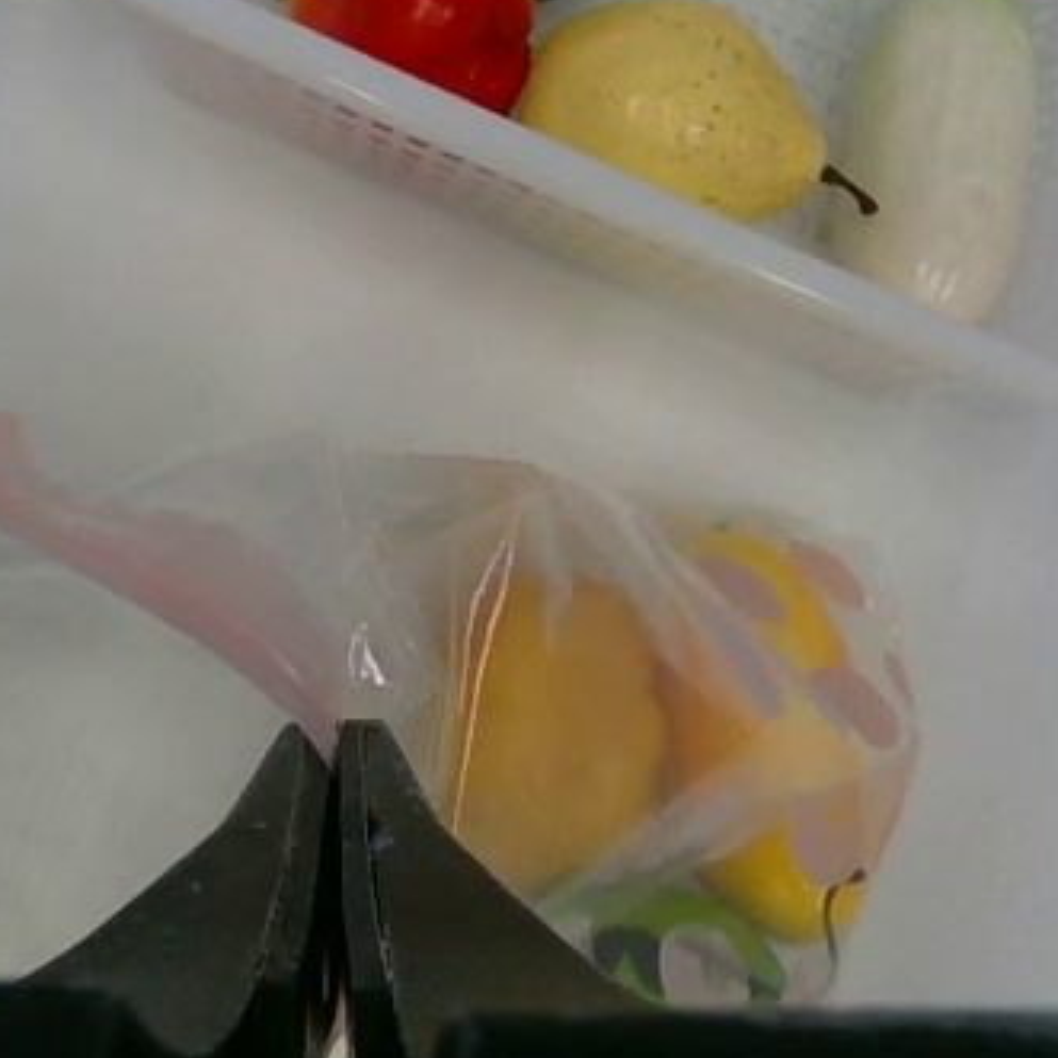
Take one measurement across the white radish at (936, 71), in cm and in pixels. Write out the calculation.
Physical size ≈ 5.4 cm
Edges: (861, 62), (1038, 85)
Apparent size = √((1038 − 861)² + (85 − 62)²) = 178 px
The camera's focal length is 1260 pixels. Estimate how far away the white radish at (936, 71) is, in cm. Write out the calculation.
Depth = focal length × physical size ÷ apparent size = 1260 × 5.4 ÷ 178 = 38.2 cm
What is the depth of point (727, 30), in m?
0.353
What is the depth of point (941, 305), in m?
0.382
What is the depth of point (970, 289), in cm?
38.3
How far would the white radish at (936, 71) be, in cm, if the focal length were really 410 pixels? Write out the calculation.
Depth = focal length × physical size ÷ apparent size = 410 × 5.4 ÷ 178 = 12.4 cm
